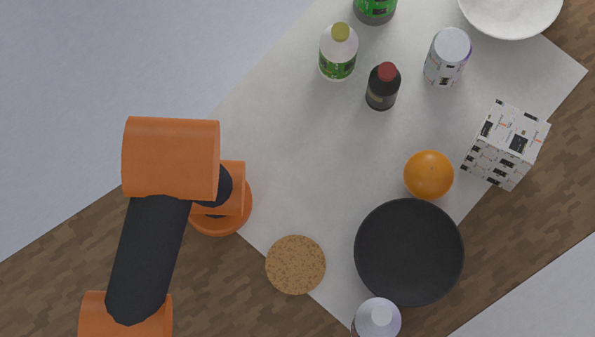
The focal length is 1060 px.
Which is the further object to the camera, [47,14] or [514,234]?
[47,14]

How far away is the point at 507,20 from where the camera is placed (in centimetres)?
184.5

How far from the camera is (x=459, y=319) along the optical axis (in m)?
1.718

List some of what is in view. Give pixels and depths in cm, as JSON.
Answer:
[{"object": "can", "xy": [447, 57], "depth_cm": 170.1}]

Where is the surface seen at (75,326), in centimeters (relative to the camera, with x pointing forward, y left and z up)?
(171.2, 36.0, -25.7)

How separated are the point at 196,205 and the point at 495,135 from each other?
470 millimetres

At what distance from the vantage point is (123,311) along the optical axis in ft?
3.839

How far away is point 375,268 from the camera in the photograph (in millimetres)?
1728

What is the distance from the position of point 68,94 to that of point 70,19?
0.213m

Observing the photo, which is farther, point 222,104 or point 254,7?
point 254,7

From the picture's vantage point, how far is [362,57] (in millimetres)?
1830

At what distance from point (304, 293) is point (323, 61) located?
1.259ft

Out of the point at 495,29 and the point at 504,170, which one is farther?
the point at 495,29

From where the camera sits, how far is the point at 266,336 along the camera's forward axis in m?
1.709

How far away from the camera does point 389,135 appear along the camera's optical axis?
5.887ft

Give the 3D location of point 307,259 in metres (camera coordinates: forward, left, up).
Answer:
(1.736, -0.017, -0.149)

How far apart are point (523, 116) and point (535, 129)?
26 millimetres

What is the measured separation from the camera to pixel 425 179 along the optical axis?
169.9 cm
